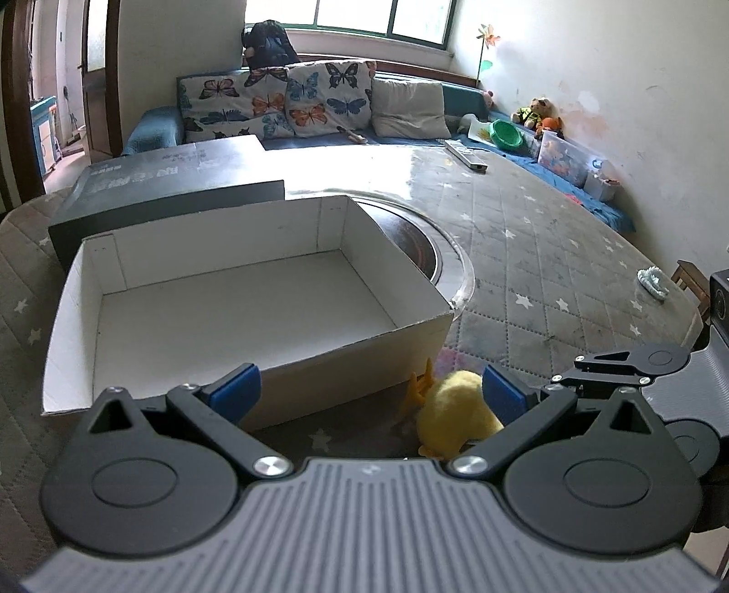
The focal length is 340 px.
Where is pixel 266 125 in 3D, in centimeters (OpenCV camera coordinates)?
(-56.2, -84.7, 161.7)

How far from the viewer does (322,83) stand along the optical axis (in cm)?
171.7

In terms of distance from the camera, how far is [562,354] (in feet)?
0.993

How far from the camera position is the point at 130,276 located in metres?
0.271

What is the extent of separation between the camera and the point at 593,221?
61.8 centimetres

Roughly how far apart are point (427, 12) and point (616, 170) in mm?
2277

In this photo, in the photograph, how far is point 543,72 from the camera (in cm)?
201.7

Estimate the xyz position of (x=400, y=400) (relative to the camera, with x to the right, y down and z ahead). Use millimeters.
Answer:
(21, 87, 244)

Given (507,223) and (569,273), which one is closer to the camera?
(569,273)

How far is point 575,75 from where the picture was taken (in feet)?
5.920

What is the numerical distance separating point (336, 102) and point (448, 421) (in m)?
1.997

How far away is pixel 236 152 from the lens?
1.320 feet

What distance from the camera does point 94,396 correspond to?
0.186m

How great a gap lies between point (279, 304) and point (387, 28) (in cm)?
317.9

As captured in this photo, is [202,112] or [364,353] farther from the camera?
[202,112]

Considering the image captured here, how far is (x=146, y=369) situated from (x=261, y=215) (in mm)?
178

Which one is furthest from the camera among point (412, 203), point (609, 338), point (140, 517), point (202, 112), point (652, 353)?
point (202, 112)

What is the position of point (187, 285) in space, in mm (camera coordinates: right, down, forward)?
(-181, 1, 299)

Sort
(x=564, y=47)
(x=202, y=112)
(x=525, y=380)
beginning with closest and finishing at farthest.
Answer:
(x=525, y=380) < (x=202, y=112) < (x=564, y=47)

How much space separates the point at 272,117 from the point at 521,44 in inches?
82.96

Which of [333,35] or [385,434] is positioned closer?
[385,434]

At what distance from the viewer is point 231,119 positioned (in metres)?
1.528

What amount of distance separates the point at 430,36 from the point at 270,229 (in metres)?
3.388
